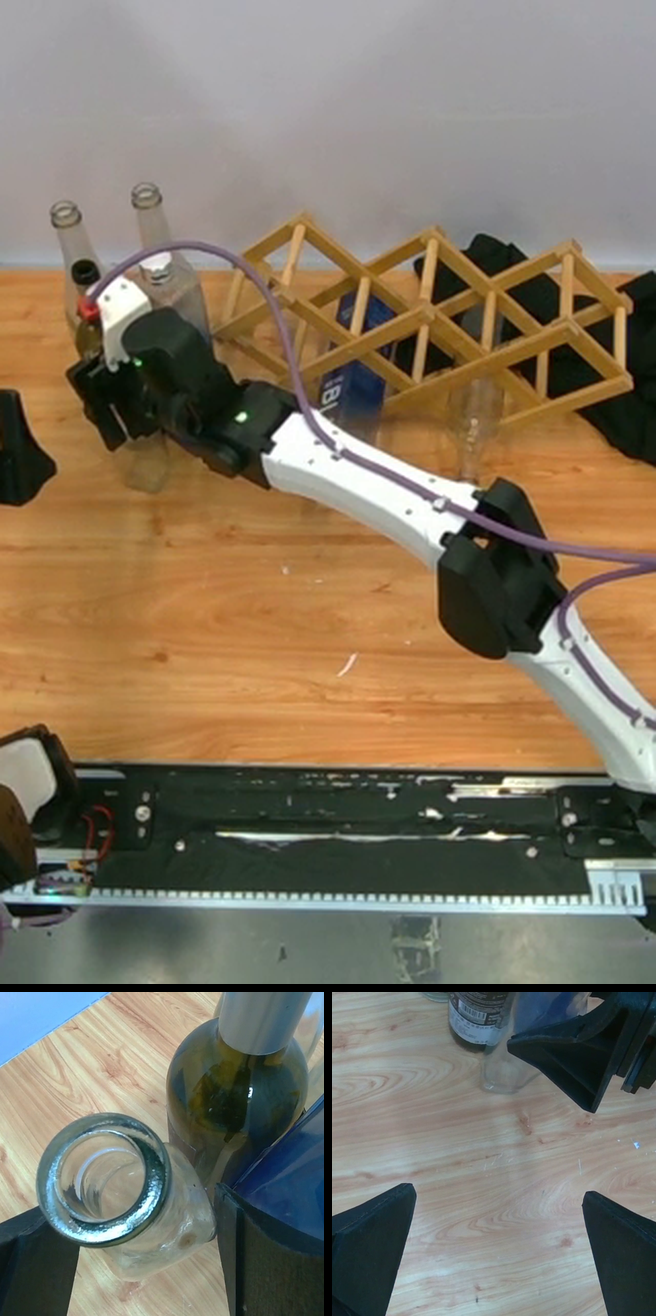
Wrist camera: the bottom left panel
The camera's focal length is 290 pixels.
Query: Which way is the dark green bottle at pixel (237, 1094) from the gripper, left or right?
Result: Right.
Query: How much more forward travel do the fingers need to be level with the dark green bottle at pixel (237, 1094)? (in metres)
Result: Approximately 0.020 metres.
